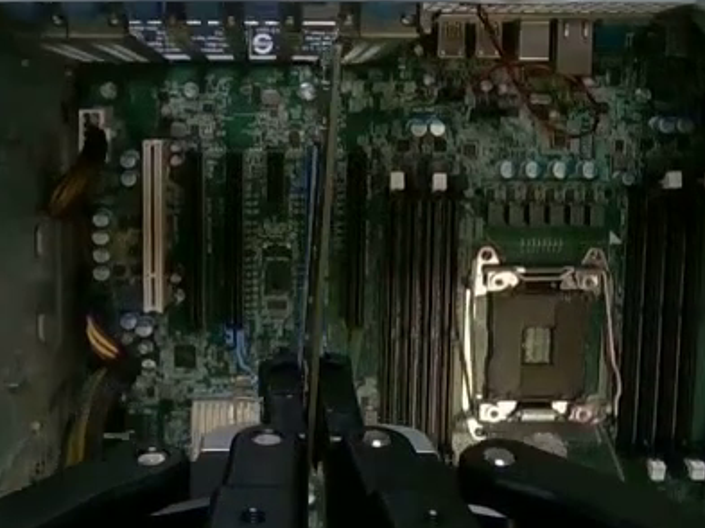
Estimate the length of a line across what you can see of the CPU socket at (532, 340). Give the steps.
Physical size: about 8.1 cm
Opposite edges: (532, 266), (532, 421)
Apparent size = 421 - 266 = 155 px
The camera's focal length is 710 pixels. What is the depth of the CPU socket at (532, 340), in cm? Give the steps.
Depth = focal length * physical size / apparent size = 710 * 8.1 / 155 = 37.1 cm
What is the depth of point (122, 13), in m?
0.243
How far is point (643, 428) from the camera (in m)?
0.364
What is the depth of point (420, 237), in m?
0.360
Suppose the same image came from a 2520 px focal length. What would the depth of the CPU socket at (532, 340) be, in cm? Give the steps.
Depth = focal length * physical size / apparent size = 2520 * 8.1 / 155 = 131.7 cm
